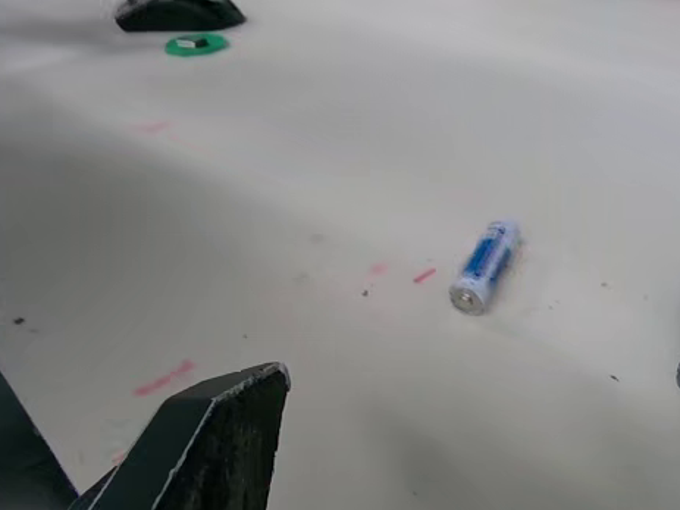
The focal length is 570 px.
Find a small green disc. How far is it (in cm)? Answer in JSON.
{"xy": [188, 46], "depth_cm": 45.0}
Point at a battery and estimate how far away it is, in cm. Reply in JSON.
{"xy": [473, 290], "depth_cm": 19.7}
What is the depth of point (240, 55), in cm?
43.3
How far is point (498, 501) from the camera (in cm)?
14.2
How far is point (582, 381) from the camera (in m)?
0.172
